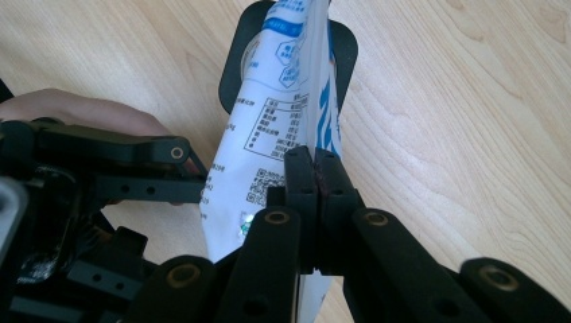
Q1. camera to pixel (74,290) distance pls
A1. 11.4 cm.

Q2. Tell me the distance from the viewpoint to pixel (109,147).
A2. 13.2 cm.

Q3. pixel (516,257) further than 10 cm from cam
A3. Yes.

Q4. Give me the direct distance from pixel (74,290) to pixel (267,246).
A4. 10.0 cm.

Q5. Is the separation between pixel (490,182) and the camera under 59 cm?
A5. Yes.

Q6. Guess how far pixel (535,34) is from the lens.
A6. 26.4 cm.

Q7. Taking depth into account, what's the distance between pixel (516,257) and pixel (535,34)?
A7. 20.5 cm.

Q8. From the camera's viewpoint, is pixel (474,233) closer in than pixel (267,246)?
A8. No.

